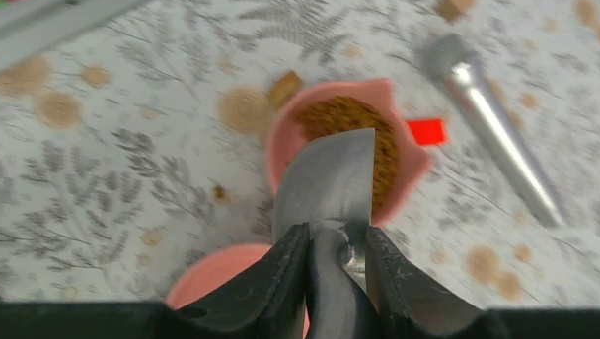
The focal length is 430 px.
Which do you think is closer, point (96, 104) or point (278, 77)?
point (96, 104)

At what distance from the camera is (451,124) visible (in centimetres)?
43.2

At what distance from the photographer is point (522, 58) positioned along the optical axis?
1.538ft

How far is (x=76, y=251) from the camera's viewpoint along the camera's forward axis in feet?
1.093

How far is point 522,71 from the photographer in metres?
0.466

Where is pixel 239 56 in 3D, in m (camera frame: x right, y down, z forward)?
(-0.053, -0.100, 0.386)

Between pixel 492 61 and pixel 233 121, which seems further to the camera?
pixel 492 61

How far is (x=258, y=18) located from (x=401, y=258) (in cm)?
33.6

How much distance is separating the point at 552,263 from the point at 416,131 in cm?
22.1

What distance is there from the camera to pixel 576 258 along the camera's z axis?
0.449 m

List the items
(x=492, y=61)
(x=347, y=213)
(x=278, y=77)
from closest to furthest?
1. (x=347, y=213)
2. (x=278, y=77)
3. (x=492, y=61)

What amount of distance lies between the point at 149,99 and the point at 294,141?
0.404ft

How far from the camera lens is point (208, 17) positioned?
1.261 ft

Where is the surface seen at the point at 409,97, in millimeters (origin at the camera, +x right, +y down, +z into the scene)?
(111, -74, 424)

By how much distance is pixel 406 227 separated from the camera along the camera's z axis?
0.403 metres

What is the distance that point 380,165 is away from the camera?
1.175 feet

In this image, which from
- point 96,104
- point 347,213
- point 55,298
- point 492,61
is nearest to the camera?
point 347,213

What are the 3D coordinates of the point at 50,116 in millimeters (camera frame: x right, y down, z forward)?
(-188, -40, 342)

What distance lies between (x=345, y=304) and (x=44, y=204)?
30.6 cm

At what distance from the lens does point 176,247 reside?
0.350m

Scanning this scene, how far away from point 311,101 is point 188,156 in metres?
0.111

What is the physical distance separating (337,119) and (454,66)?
0.134m

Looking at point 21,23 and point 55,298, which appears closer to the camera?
point 55,298
